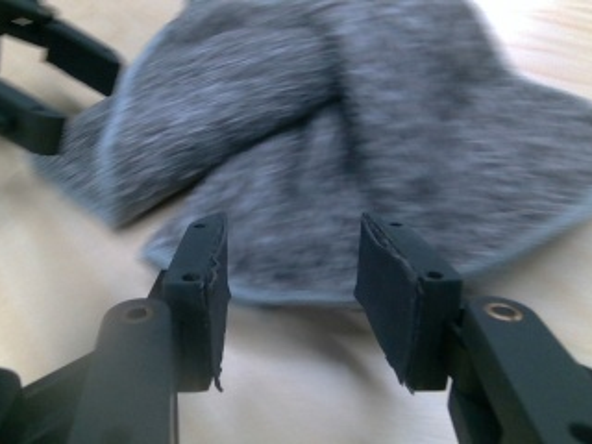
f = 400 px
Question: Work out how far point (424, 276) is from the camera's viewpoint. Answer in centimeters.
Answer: 7.3

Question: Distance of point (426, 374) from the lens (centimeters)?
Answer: 7.7

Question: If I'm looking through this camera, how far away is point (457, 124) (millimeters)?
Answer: 174

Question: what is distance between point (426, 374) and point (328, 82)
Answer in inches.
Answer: 5.5

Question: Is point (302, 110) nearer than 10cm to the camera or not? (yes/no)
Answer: No

